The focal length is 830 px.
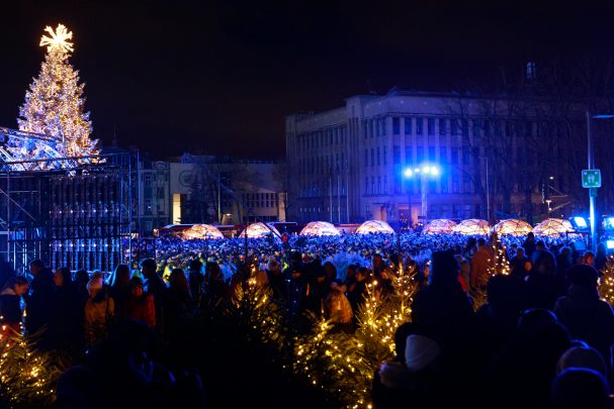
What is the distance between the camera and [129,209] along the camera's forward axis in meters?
21.7

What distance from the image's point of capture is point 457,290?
5284 millimetres

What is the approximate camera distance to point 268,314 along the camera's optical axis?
259 inches

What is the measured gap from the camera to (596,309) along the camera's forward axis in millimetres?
6584

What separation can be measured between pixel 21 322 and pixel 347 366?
4140 millimetres

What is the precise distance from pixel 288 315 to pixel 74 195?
16801 mm

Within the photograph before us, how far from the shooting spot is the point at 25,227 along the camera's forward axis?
22148 mm

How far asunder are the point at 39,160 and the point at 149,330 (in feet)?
64.3

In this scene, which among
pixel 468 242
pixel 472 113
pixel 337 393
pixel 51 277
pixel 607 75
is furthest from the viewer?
pixel 472 113

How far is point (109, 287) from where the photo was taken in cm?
981

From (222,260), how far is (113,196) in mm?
3664

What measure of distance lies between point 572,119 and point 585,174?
75.7 feet

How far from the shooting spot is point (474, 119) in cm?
5873

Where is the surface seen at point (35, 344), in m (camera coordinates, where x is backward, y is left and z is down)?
(-7.26, 2.38, 1.23)

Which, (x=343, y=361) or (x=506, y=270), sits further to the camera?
(x=506, y=270)

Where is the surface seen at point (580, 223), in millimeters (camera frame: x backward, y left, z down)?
(-33161, -10791, 746)

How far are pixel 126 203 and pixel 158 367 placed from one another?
18216 mm

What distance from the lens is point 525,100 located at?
1805 inches

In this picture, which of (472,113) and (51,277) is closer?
(51,277)

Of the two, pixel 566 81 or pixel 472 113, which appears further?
pixel 472 113

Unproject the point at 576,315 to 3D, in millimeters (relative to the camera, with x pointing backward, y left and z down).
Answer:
(-6605, -2106, 869)

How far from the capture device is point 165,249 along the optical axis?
78.0 feet

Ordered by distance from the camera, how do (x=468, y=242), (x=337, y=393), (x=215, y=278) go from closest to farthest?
(x=337, y=393)
(x=215, y=278)
(x=468, y=242)
